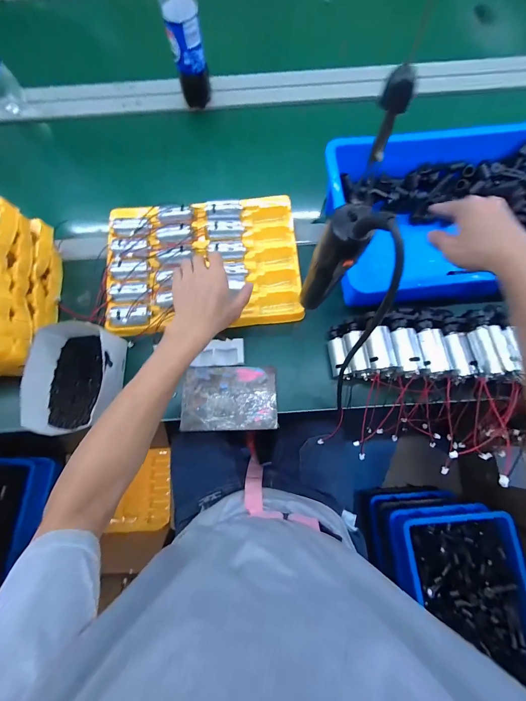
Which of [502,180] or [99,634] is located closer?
[99,634]

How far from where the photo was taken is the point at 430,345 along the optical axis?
390 millimetres

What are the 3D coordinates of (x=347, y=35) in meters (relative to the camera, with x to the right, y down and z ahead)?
(0.266, -0.987, 0.897)

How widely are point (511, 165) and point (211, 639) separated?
2.492 ft

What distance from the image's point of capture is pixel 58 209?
0.827m

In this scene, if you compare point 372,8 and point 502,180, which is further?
point 372,8

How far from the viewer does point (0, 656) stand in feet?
0.593

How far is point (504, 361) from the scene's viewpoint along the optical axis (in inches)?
13.73

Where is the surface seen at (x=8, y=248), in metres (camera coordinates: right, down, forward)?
(-0.352, -0.142, 0.397)

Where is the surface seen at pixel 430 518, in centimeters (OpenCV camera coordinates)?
(43.4, 43.6, 74.2)

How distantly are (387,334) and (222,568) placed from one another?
0.350 meters

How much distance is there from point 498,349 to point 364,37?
1.118 meters

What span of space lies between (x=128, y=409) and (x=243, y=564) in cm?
22.0

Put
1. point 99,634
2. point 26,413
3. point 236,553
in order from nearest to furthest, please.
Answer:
point 99,634 → point 236,553 → point 26,413

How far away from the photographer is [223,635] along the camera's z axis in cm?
21.4

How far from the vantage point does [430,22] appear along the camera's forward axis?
0.838m

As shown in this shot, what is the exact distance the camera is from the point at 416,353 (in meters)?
0.385

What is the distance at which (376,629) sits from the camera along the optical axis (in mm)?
231

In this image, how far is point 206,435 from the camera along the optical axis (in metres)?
0.636

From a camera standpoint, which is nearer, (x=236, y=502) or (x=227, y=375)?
(x=227, y=375)

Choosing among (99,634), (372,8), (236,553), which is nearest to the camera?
(99,634)

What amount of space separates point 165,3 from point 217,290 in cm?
49.1

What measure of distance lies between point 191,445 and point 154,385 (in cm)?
36.4
